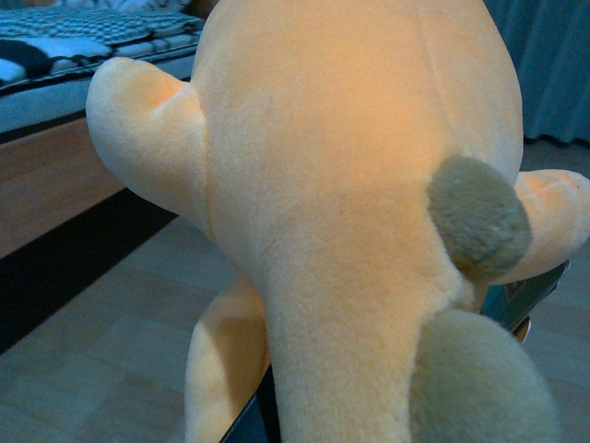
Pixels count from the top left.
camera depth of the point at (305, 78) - 0.078 metres
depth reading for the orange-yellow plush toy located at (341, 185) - 0.065 metres
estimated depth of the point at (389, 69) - 0.078 metres
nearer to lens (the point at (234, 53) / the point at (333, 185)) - The point at (333, 185)
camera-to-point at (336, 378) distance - 0.056 metres
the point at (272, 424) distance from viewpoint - 0.064 metres
